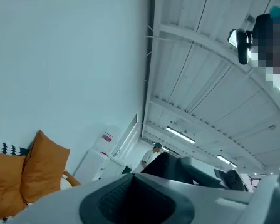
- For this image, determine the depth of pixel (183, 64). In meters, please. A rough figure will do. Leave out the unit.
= 1.8
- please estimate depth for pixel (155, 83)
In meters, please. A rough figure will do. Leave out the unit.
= 2.6
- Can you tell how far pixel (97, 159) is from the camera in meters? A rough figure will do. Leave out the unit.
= 1.2
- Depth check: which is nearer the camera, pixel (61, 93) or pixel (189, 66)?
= pixel (61, 93)
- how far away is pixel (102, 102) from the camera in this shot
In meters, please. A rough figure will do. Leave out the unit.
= 1.2
